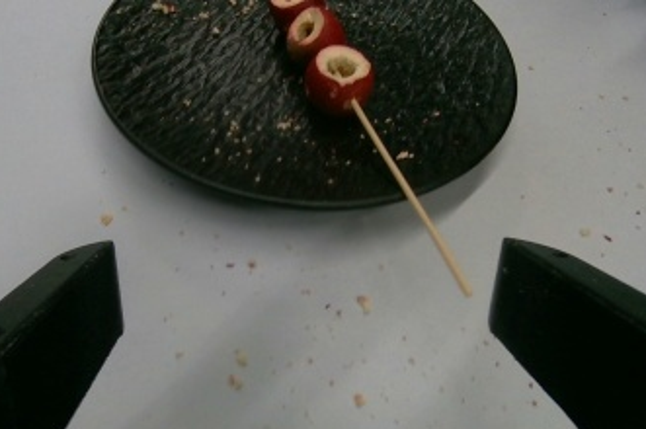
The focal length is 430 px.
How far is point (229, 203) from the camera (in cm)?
18.6
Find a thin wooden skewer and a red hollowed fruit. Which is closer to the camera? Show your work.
Thin wooden skewer: at (438, 238), depth ≈ 17.3 cm
Red hollowed fruit: at (340, 71), depth ≈ 19.6 cm
Comparison: 17.3 < 19.6
Closer: thin wooden skewer
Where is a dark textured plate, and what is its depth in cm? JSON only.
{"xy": [200, 80], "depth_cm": 20.9}
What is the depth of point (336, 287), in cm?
16.7
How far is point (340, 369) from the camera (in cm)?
15.1
